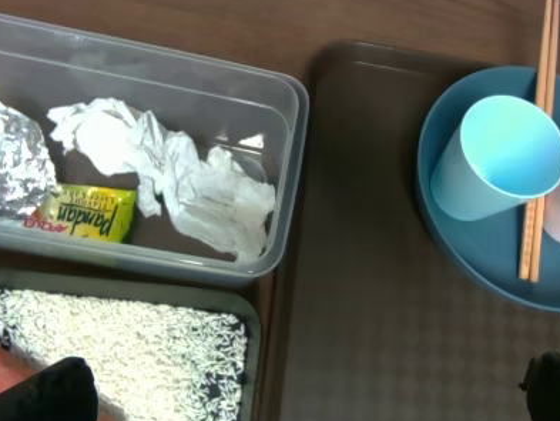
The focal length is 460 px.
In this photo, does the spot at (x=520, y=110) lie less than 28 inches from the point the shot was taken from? yes
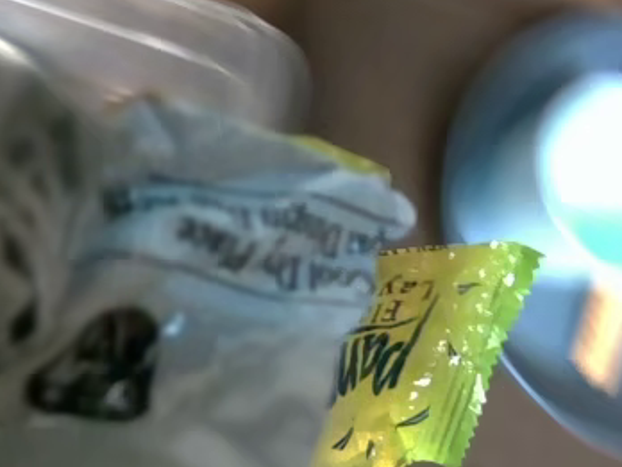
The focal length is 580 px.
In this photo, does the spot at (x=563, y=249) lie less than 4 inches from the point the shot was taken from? no
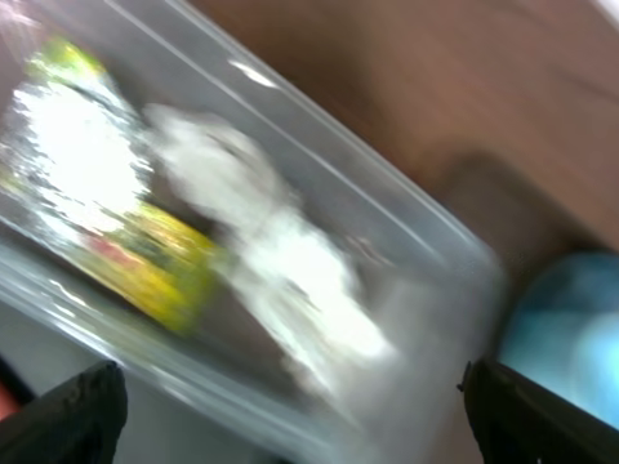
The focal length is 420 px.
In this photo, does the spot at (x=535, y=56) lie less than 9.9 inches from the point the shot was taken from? no
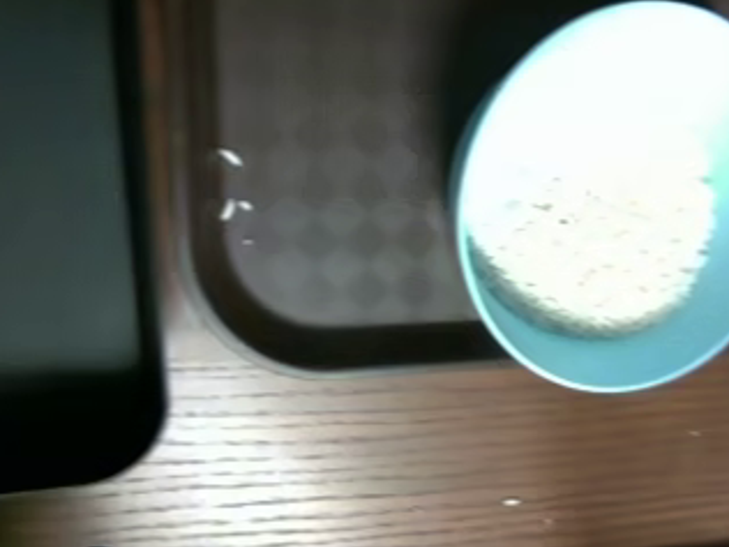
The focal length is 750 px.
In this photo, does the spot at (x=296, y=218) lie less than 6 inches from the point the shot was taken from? no
